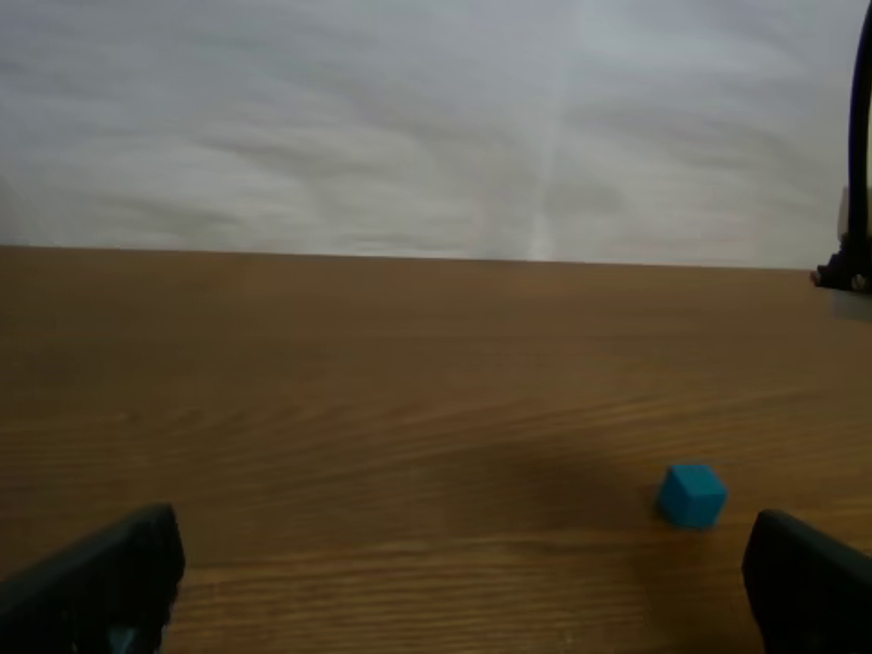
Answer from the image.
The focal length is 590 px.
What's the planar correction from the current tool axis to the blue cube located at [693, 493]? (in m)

right 0.124 m, down 0.162 m

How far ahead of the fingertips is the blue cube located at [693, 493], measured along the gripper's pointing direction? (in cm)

19.8 cm

